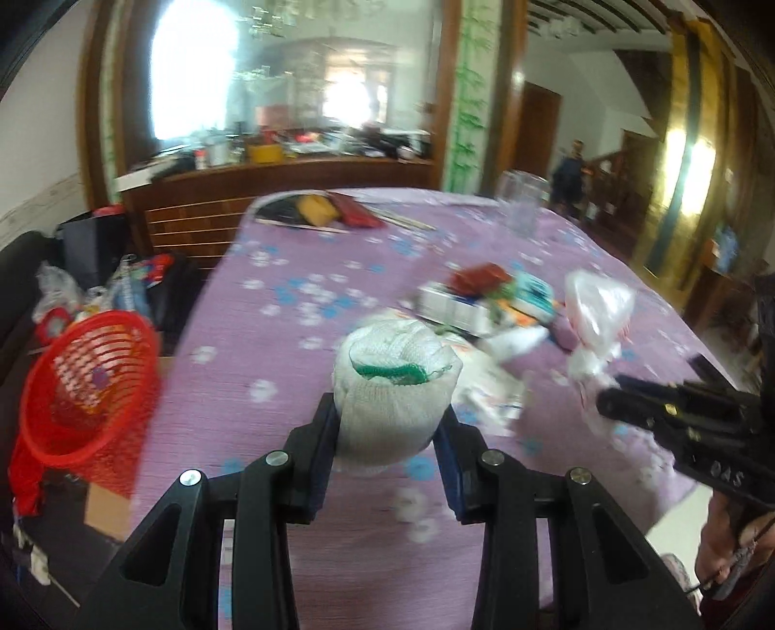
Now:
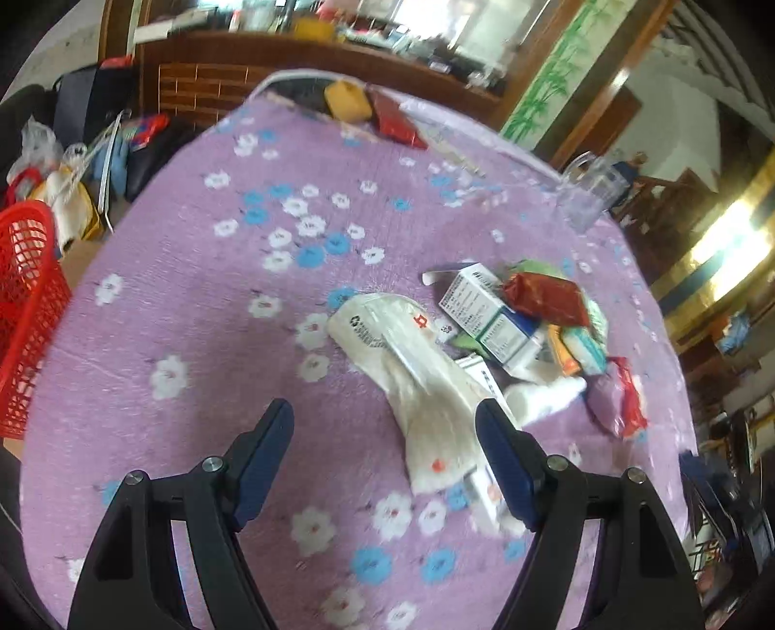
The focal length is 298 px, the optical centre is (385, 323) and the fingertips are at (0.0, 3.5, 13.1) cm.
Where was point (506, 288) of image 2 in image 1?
[453, 286]
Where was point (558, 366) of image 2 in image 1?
[513, 321]
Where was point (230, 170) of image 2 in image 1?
[257, 277]
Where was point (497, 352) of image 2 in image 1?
[462, 325]
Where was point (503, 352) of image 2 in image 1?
[466, 323]
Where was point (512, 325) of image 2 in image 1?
[466, 306]
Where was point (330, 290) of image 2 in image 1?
[349, 325]
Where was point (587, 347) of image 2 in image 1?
[534, 304]
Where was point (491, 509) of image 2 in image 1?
[493, 412]
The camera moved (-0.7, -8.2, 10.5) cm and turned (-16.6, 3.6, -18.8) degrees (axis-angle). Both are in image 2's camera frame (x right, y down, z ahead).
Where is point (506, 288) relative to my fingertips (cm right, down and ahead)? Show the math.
Match in image 1: (453, 286)
Lens distortion: small
Without the rotation = (453, 286) rotated by (16.6, -3.6, 18.8) degrees = (461, 218)
Disparity in y = 218 - 288 = -70 px
Pixels from centre = 218 - 323 = -105 px
Depth = (focal length * move down - pixels from centre * move ahead) / disparity = (298 * (-8.2) - (-105) * 10.5) / (-70) = (-2443.6 - (-1102.5)) / (-70) = -1341.1 / (-70) = 19.2 cm
Right of the camera ≈ 8.3 cm
Down from the camera ≈ -2.4 cm
Offset = (right, down, depth) - fingertips = (8.3, -2.4, 19.2) - (0.0, 3.5, 13.1) = (8.3, -5.9, 6.1) cm
Between the fingers? no
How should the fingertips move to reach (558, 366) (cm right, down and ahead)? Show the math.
Match in image 1: (513, 321)
Lens distortion: significant, but it mostly cancels in the depth
Without the rotation = (513, 321) rotated by (16.6, -3.6, 18.8) degrees = (502, 274)
Disparity in y = 274 - 366 = -92 px
Pixels from centre = 274 - 323 = -49 px
Depth = (focal length * move down - pixels from centre * move ahead) / disparity = (298 * (-8.2) - (-49) * 10.5) / (-92) = (-2443.6 - (-514.5)) / (-92) = -1929.1 / (-92) = 21.0 cm
Right of the camera ≈ 14.0 cm
Down from the camera ≈ 3.5 cm
Offset = (right, down, depth) - fingertips = (14.0, 3.5, 21.0) - (0.0, 3.5, 13.1) = (14.0, 0.0, 7.9) cm
Between the fingers? no
